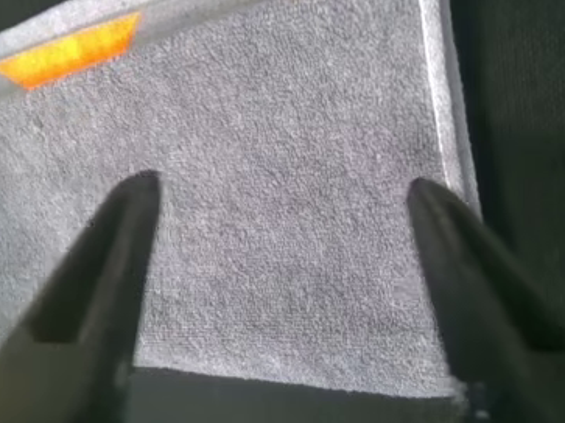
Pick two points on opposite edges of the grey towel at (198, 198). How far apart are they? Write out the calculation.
Actual size: about 16.4 cm
Opposite edges: (151, 44), (254, 376)
Size in pixels = sqrt((254 - 151)^2 + (376 - 44)^2) = 348 px
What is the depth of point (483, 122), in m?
0.177
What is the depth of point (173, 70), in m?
0.214
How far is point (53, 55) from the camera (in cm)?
24.0
